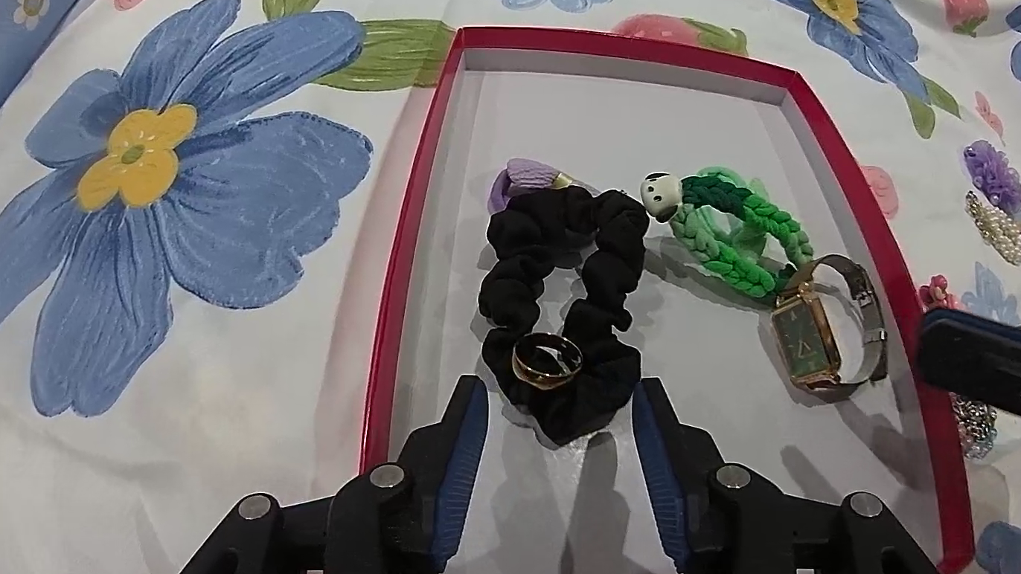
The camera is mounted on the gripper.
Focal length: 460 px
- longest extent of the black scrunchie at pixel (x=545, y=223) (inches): 3.5
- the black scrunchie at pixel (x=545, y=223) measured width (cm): 5.0
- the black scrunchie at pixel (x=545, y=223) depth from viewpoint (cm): 15.9
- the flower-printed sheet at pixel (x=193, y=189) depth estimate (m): 0.159
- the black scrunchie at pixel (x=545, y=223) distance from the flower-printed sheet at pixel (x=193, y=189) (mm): 165
